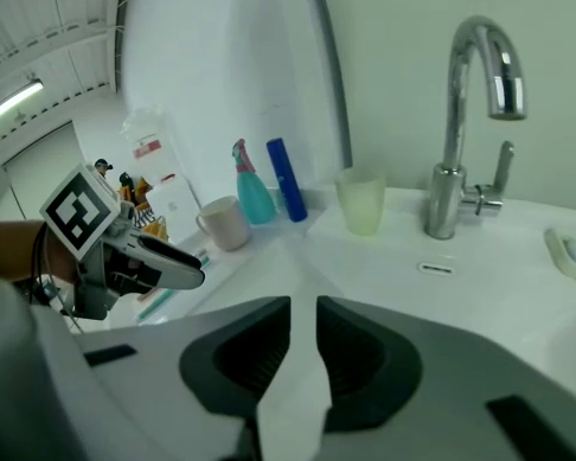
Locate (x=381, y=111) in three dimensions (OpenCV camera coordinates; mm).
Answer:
(213, -269, 324)

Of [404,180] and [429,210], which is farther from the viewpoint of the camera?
[404,180]

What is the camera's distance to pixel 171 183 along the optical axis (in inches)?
40.30

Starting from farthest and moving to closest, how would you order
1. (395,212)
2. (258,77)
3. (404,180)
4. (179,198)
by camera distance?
(179,198) > (404,180) > (258,77) > (395,212)

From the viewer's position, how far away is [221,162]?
0.657 metres

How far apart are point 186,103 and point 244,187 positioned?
59.7cm

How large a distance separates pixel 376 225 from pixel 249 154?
418 millimetres

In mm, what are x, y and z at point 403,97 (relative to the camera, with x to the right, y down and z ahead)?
(247, -280, 275)

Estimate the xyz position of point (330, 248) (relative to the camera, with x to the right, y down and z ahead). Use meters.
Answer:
(0.073, 0.032, 0.309)

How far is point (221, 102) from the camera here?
18.16 inches

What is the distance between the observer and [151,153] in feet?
3.069

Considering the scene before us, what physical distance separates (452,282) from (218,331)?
28.5cm

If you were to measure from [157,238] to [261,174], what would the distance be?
358mm

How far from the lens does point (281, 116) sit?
1.158 feet

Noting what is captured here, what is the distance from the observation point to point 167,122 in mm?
880

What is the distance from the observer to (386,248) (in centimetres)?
24.7

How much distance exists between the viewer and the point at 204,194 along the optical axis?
100.3cm

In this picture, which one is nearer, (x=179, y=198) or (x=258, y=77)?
(x=258, y=77)

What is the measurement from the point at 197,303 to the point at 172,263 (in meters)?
0.121

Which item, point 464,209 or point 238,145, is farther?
point 238,145

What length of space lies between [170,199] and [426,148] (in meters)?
1.305

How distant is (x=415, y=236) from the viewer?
23.8cm

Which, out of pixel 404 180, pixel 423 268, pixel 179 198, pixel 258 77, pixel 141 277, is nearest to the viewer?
pixel 141 277
